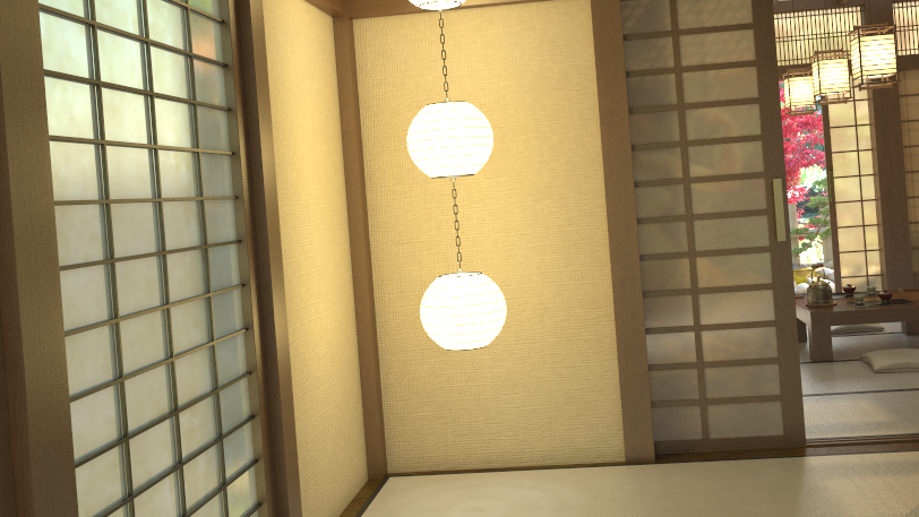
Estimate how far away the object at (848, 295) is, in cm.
761.3
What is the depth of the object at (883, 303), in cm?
704.5
